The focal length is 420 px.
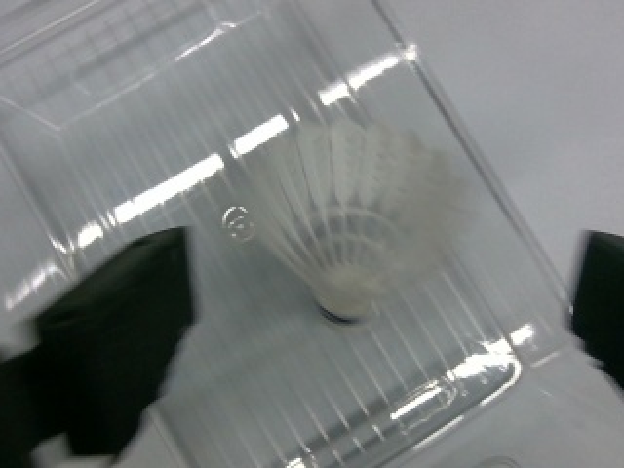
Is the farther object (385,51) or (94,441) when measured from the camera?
(385,51)

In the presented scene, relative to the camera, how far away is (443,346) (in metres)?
0.186

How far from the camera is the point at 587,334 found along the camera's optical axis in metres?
0.083

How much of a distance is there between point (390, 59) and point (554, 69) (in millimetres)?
79

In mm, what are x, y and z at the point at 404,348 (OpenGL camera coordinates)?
(42, -51, -187)

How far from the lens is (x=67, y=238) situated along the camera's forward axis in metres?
0.198

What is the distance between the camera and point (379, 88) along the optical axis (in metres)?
0.195

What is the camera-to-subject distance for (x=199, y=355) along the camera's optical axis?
19.1 centimetres

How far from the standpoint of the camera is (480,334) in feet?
0.610

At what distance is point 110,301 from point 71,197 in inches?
6.12

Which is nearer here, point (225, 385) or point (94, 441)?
point (94, 441)

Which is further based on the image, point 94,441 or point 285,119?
point 285,119

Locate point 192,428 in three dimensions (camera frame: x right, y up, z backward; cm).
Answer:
(-5.2, -8.5, -18.9)

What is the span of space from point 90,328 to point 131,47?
0.590 feet

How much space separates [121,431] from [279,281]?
126 mm

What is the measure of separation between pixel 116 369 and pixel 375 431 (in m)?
0.148

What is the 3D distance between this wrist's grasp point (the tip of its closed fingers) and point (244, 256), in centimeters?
9.4

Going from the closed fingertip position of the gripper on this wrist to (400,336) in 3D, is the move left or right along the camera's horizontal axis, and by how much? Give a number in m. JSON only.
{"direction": "right", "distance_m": 0.022}

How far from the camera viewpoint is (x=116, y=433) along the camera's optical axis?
0.066m

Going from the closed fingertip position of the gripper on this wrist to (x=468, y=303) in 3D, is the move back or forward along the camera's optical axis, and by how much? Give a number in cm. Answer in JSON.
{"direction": "forward", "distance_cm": 7.5}

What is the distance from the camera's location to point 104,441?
0.065m

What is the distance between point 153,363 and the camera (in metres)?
0.076

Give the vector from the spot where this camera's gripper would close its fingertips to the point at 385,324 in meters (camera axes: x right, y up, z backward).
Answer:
(0.015, -0.033, -0.076)

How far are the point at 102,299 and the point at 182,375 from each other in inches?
5.35

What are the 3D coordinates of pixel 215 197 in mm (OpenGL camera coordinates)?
(-43, 16, -196)
